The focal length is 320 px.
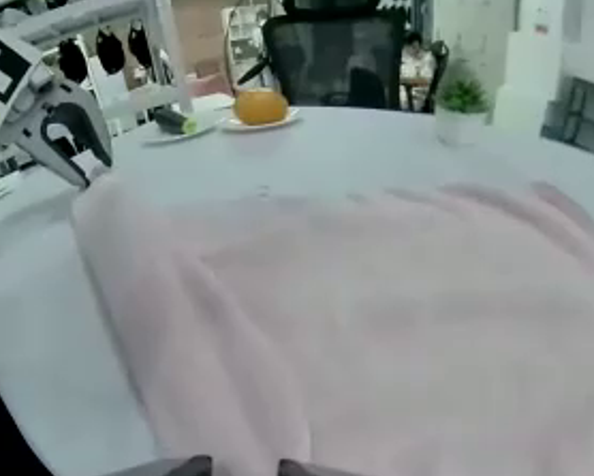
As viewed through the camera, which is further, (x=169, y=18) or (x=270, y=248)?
(x=169, y=18)

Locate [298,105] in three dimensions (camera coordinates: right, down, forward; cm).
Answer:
(1.2, -51.1, 125.2)

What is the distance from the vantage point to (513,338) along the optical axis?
16.8 centimetres

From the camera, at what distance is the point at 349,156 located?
1.342ft

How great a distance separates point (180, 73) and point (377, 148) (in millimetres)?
1128

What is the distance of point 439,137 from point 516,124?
295.7 centimetres

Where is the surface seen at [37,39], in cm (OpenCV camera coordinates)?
(-117.5, -103.8, 119.2)

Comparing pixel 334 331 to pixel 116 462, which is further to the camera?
pixel 334 331

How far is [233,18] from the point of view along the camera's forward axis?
16.542 ft

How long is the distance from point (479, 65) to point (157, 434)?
3.70 metres

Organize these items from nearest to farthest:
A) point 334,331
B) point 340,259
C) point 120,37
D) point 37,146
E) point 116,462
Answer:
point 116,462
point 334,331
point 340,259
point 37,146
point 120,37

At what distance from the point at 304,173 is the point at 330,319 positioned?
22.1 cm

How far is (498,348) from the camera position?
0.535ft

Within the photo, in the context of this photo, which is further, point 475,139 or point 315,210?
point 475,139

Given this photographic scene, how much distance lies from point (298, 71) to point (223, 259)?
1168 mm

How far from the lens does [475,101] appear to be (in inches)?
15.89

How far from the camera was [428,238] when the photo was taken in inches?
9.96

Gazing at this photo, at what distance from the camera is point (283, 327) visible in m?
0.18

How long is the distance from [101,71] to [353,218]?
1.89 meters

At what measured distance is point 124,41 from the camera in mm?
1549

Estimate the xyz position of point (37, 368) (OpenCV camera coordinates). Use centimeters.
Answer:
(-16.9, 8.0, 15.8)

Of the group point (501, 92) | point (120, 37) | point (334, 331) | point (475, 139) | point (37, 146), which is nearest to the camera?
point (334, 331)

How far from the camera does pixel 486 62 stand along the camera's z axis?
2790mm
